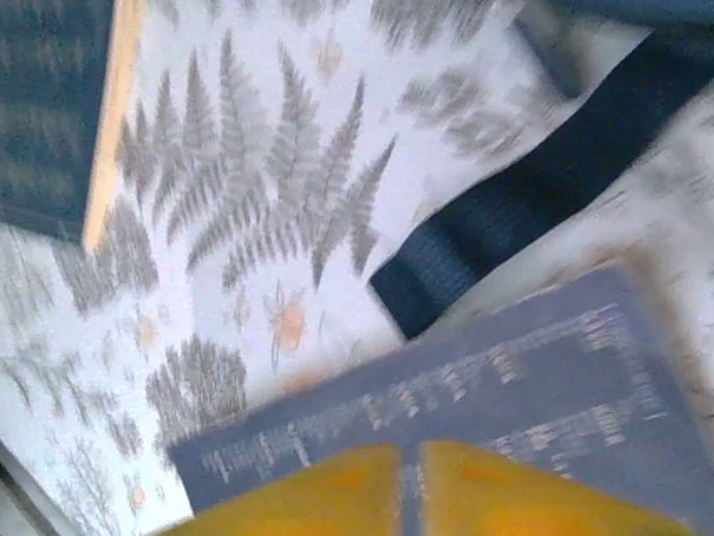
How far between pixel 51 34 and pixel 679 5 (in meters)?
0.290

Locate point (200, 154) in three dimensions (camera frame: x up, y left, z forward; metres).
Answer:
(0.048, 0.066, 0.280)

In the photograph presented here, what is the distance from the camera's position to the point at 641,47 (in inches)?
7.04

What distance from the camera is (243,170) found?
0.266 meters

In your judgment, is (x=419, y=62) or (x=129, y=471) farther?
(x=129, y=471)

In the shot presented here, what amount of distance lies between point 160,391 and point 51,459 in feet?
0.275

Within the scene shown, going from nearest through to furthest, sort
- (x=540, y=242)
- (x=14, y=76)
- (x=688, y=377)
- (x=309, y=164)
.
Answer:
(x=688, y=377)
(x=540, y=242)
(x=309, y=164)
(x=14, y=76)

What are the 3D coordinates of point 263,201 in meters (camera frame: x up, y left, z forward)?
(0.026, 0.036, 0.261)

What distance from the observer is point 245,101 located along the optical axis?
267 mm

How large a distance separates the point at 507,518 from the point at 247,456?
18.6 centimetres

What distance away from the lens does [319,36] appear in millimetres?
247

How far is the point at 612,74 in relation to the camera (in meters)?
0.185

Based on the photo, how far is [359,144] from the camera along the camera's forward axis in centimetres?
23.7

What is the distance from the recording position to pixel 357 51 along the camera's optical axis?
0.780 feet

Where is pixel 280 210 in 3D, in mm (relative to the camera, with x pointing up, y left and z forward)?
(23, 29, 256)

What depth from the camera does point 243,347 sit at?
265mm

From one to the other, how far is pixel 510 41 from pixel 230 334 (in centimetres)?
15.5

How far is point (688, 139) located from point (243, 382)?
0.598ft

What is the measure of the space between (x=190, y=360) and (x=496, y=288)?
0.454ft

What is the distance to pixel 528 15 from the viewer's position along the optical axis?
20.0 centimetres

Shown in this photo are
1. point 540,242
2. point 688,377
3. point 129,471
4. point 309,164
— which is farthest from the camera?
point 129,471

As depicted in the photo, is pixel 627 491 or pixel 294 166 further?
pixel 294 166

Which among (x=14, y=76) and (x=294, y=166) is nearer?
(x=294, y=166)
